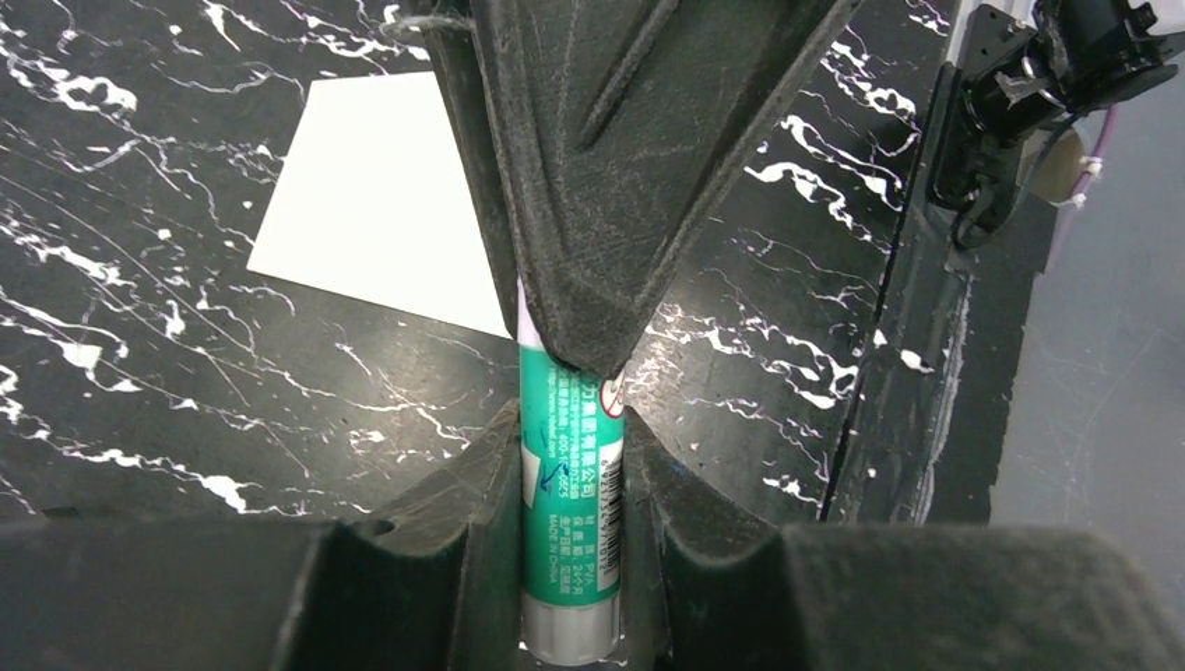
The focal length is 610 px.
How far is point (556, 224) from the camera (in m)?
0.095
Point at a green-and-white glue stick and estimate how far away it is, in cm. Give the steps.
Location: (573, 404)
Edge pixels: (523, 473), (621, 471)
Span in the image = √((621 − 523)² + (473 − 471)²) = 98 px
Actual span ≈ 1.8 cm
Distance from the camera = focal length × actual span / span in the image = 610 × 1.8 / 98 = 11.2 cm
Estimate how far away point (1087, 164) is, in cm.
50.8
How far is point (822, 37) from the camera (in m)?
0.093
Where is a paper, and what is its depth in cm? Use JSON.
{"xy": [368, 231], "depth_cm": 37.7}
